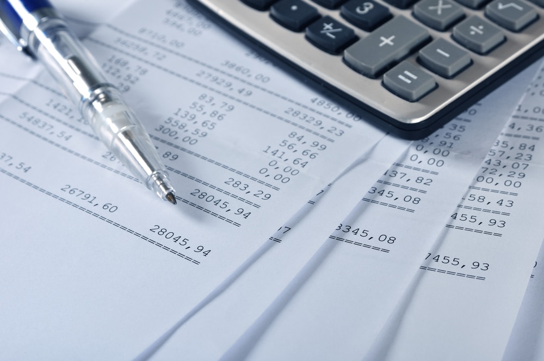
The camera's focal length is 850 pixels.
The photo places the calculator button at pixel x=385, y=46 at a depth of 0.22 m.
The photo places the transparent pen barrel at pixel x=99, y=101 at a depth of 0.22 m.
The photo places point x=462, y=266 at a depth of 0.19 m.
